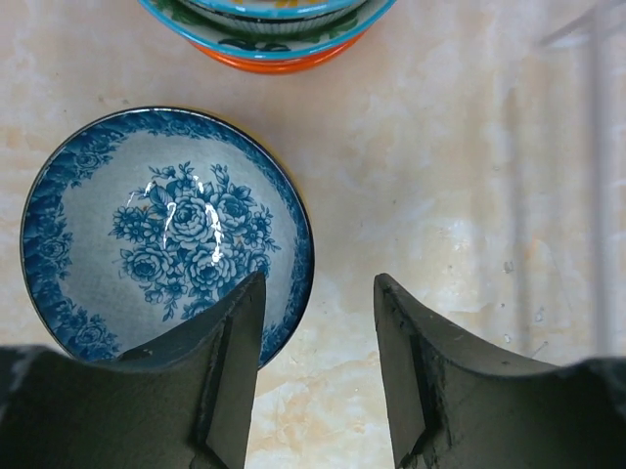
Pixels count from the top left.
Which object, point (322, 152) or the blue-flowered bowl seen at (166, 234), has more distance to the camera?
point (322, 152)
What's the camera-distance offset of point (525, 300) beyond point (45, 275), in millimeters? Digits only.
81
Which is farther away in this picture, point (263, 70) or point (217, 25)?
point (263, 70)
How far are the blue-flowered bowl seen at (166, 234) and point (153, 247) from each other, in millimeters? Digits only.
10
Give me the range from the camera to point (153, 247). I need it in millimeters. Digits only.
194
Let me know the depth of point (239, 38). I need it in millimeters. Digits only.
132
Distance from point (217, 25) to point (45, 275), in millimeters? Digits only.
123
